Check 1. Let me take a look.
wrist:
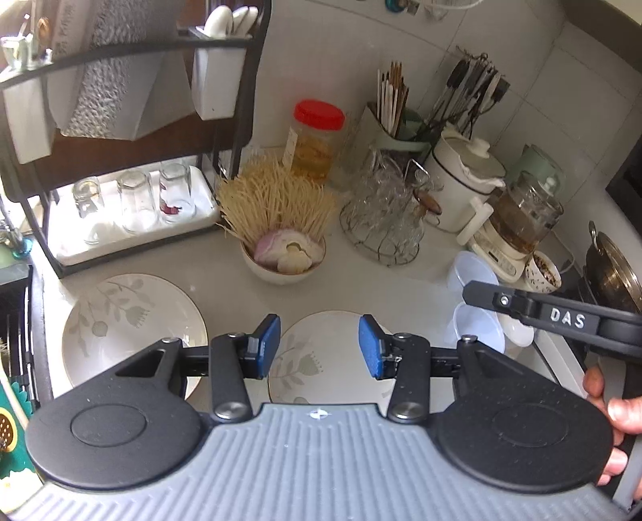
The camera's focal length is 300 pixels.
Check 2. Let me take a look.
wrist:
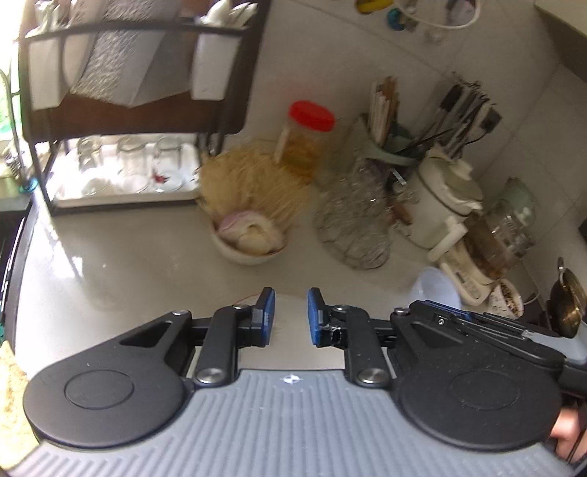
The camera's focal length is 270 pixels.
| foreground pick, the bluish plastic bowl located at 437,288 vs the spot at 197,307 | the spot at 197,307 |
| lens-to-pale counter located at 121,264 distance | 329 mm |
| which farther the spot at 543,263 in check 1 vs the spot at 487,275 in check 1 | the spot at 543,263 in check 1 |
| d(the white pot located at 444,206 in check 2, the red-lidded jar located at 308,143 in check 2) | 313 mm |
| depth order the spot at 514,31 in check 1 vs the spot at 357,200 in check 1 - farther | the spot at 514,31 in check 1 |
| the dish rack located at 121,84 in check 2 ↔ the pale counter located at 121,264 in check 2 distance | 240 mm |
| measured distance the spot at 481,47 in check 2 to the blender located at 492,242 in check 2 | 532 mm |
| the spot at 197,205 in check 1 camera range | 458 mm |
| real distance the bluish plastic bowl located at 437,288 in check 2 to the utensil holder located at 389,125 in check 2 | 351 mm |
